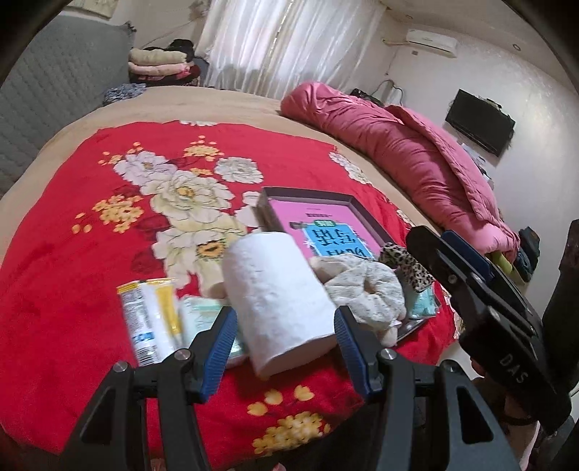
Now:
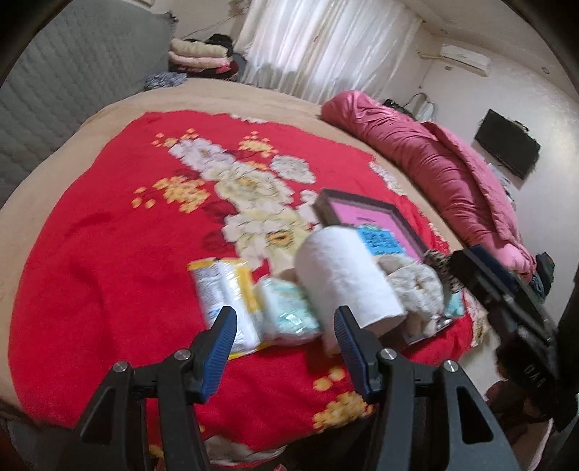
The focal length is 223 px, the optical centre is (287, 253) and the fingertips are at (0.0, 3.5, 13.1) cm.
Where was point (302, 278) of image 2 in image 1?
[229, 293]
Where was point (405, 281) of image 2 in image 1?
[349, 287]
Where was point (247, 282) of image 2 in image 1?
[170, 303]
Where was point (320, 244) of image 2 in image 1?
[239, 255]
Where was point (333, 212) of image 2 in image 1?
[274, 212]
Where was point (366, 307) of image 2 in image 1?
[284, 328]
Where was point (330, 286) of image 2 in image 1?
[248, 304]
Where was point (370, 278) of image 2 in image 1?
[299, 290]
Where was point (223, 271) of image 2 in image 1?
[146, 293]
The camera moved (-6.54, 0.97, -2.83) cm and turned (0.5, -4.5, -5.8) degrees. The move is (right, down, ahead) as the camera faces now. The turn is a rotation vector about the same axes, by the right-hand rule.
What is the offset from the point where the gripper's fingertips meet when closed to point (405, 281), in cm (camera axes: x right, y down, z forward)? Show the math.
Match in image 1: (349, 287)
Lens distortion: too large to triangulate
Estimated depth: about 23.7 cm
Right of the camera: about 14.1 cm
Down from the camera: about 3.3 cm
Offset = (right, down, depth) - fingertips = (14.1, 3.3, 23.7) - (0.0, 3.5, 13.1) = (14.1, -0.2, 10.6) cm
If I closed now, would that point be between the fingertips? no
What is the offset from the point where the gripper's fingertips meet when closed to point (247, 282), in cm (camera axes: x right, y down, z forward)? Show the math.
Match in image 1: (170, 303)
Lens distortion: too large to triangulate
Estimated depth: about 23.7 cm
Right of the camera = (x - centre x) * depth / focal length = (247 - 287) * 23.7 / 223 = -4.3 cm
Down from the camera = (y - centre y) * depth / focal length = (282 - 253) * 23.7 / 223 = 3.1 cm
Offset = (right, down, depth) - fingertips = (-4.3, 3.1, 23.7) - (0.0, 3.5, 13.1) = (-4.3, -0.4, 10.6) cm
If I closed now, would that point be between the fingertips? no
